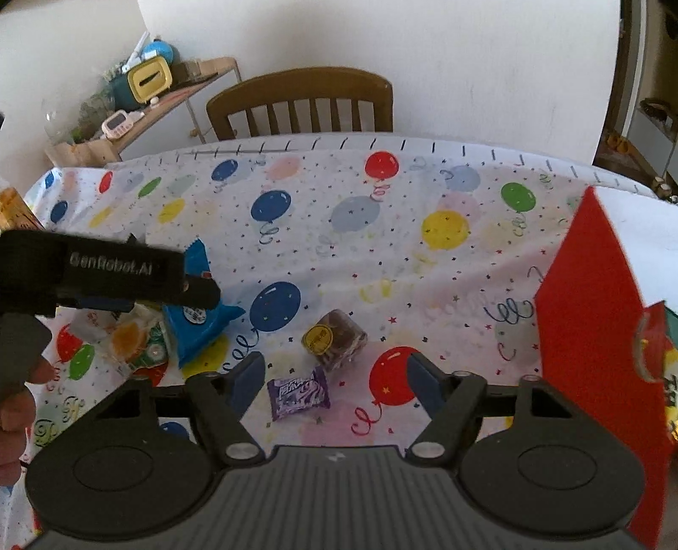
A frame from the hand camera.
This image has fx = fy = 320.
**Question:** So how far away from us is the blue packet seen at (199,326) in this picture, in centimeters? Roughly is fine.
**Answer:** Looks like 21 centimeters.

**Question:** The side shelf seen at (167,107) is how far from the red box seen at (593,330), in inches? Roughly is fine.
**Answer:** It comes to 36 inches.

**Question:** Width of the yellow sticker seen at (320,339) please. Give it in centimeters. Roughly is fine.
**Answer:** About 2 centimeters, judging by the image.

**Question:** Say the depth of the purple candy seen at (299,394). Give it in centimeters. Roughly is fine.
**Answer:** The depth is 19 centimeters.

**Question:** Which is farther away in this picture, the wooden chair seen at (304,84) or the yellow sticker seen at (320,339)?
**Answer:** Looks like the wooden chair.

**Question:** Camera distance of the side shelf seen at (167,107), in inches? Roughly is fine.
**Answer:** Close to 26 inches.

